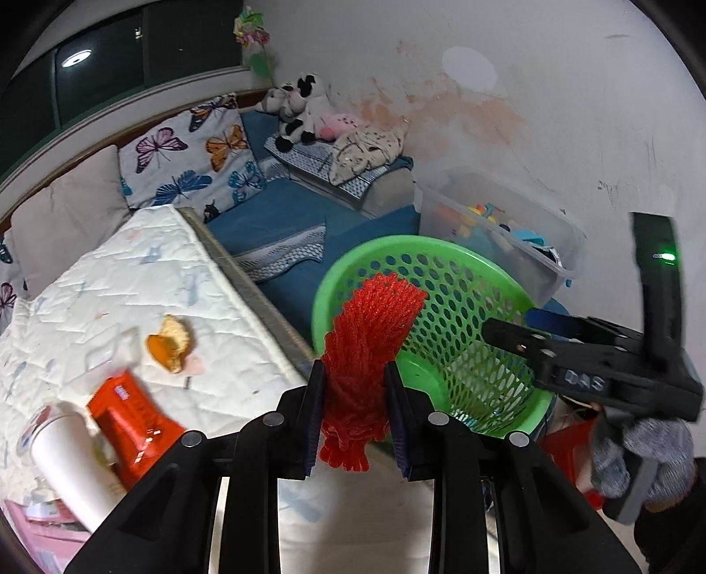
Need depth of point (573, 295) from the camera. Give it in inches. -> 26.4
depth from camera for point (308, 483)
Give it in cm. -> 15.5
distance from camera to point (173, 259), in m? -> 0.304
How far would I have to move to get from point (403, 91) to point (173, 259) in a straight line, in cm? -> 93.2
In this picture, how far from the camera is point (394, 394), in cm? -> 9.6
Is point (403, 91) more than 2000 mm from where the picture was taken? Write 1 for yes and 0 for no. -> 0
